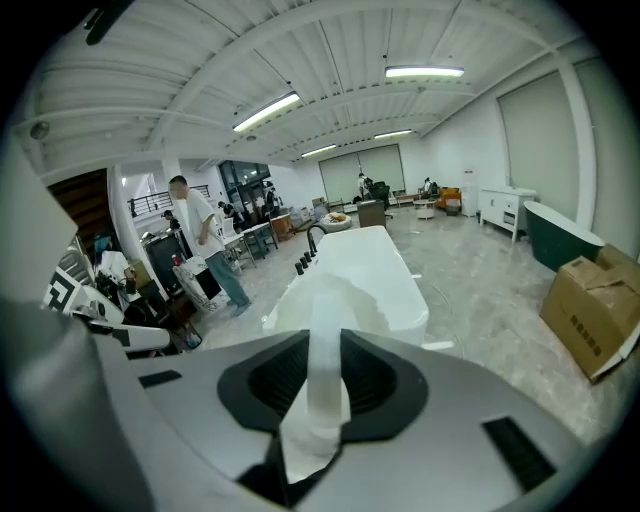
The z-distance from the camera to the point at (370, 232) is 1703 millimeters.
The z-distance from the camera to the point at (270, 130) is 2617 millimeters.
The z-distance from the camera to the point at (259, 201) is 7033 millimeters.
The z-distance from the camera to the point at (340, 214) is 4370 millimeters.
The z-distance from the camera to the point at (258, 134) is 2648 millimeters.
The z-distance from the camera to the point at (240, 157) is 3253 millimeters.
